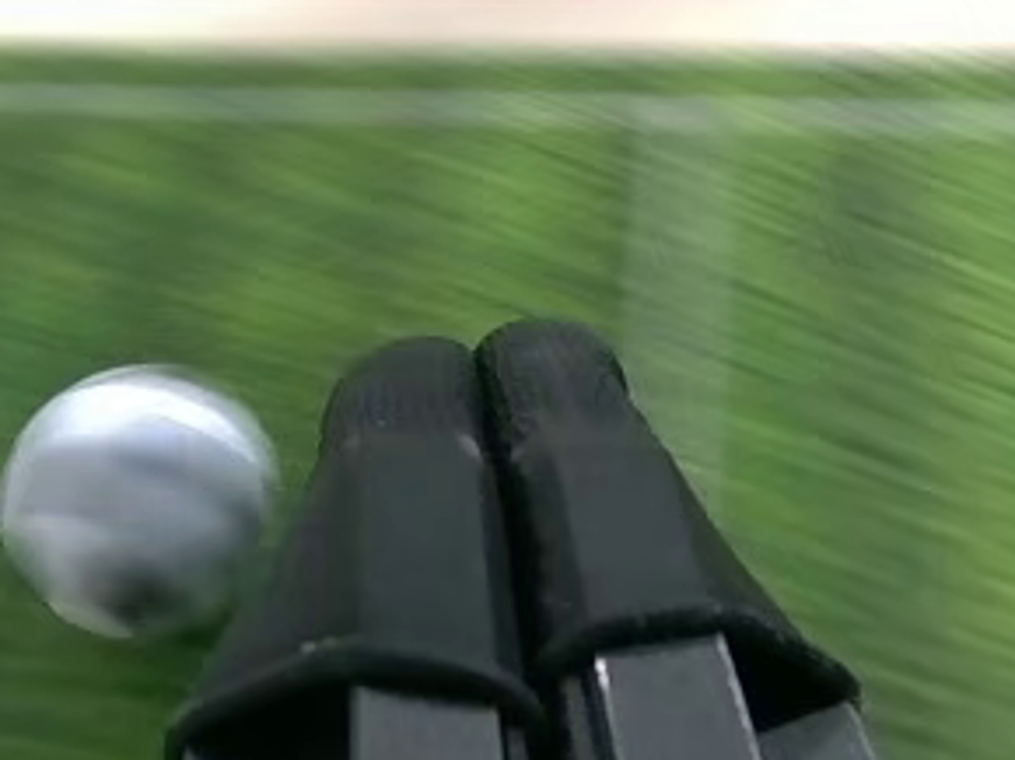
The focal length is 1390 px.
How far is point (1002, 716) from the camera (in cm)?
11.2
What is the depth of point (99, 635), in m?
0.13
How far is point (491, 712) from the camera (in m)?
0.06
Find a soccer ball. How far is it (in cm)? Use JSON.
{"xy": [141, 478], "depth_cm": 12.1}
